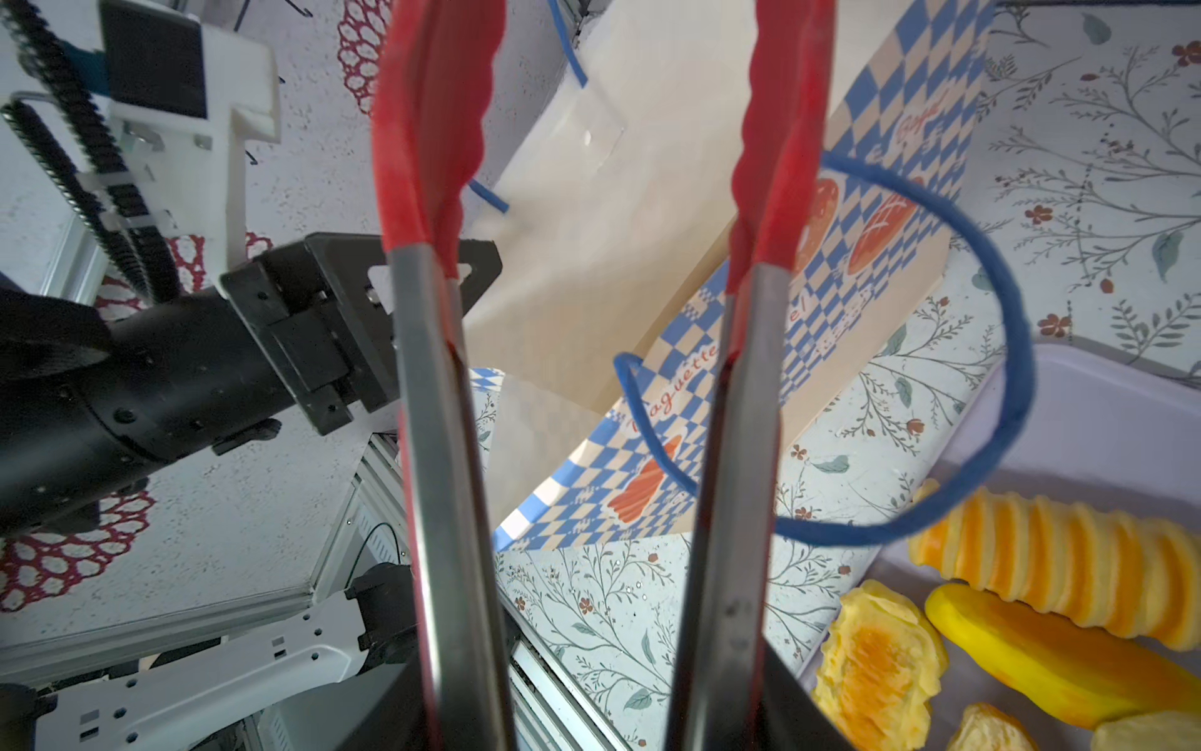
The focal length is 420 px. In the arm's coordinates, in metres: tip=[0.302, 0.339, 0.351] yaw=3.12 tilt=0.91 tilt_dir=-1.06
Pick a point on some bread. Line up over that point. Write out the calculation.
Bread: pixel (882, 668)
Going straight down, the gripper lands at: (800, 521)
Error right in the image ≈ 0.045 m
Error up in the image ≈ -0.086 m
Image right, in the arm's axes = (cos(yaw), sin(yaw)) = (cos(3.12), sin(3.12)) = (-1.000, 0.022)
Image up, in the arm's axes = (-sin(yaw), cos(yaw)) = (-0.022, -1.000)
Move = error right · image right + error up · image up = 0.045 · (-1.000, 0.022) + (-0.086) · (-0.022, -1.000) = (-0.043, 0.087) m
New position = tip + move = (0.302, 0.339) + (-0.043, 0.087) = (0.259, 0.426) m
Length of the move = √((-0.043)² + 0.087²) = 0.097 m
Lined up before moving (within 0.02 m)? 0.097 ≥ 0.02, so no
